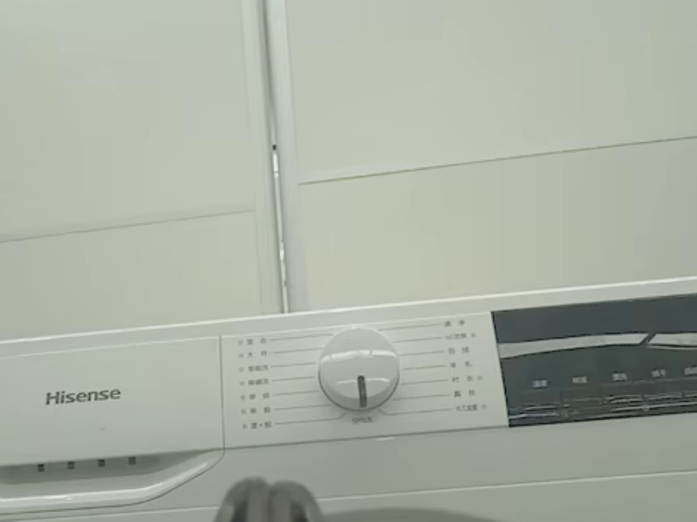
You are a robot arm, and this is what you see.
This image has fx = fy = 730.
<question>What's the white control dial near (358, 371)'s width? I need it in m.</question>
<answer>I'd say 0.045 metres.</answer>
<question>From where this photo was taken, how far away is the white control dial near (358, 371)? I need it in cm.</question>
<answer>38.0 centimetres.</answer>
